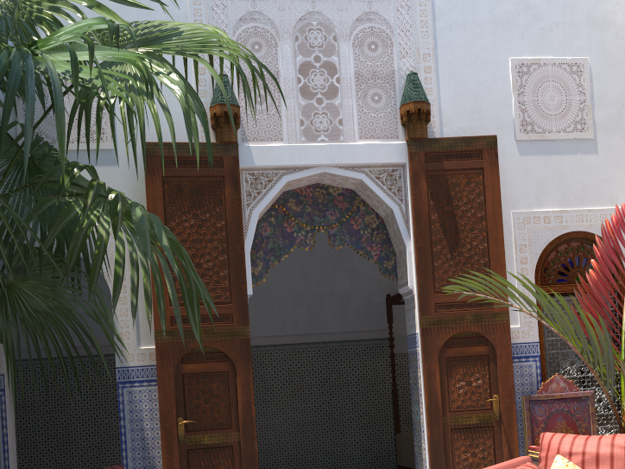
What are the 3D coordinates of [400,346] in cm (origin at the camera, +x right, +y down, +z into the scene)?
(88, 110, 741)

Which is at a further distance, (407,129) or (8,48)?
(407,129)

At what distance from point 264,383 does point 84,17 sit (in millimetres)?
4645

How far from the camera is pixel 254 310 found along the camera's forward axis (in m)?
7.47

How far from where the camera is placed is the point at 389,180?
197 inches

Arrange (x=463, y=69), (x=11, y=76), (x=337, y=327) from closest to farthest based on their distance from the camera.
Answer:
(x=11, y=76)
(x=463, y=69)
(x=337, y=327)

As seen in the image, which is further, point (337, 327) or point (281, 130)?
point (337, 327)

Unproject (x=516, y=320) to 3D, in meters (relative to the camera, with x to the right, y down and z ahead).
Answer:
(1.34, 0.56, 4.94)

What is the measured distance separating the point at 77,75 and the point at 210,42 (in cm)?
105

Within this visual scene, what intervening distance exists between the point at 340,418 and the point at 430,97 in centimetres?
354

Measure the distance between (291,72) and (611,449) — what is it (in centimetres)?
297

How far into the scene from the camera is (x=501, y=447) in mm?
4646

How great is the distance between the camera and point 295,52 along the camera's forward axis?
5065 millimetres

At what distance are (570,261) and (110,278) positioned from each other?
2.99m

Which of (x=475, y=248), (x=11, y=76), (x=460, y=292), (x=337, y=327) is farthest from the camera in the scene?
(x=337, y=327)

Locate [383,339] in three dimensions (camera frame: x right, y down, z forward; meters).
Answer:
(0.72, 1.06, 7.59)

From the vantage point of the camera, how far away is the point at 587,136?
206 inches

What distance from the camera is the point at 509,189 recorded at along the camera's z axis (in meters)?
5.10

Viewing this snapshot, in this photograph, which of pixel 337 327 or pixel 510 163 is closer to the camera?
pixel 510 163

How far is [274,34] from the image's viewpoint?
199 inches

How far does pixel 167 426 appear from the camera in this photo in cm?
438

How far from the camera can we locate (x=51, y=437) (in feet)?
22.9

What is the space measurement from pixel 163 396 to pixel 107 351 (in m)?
3.00
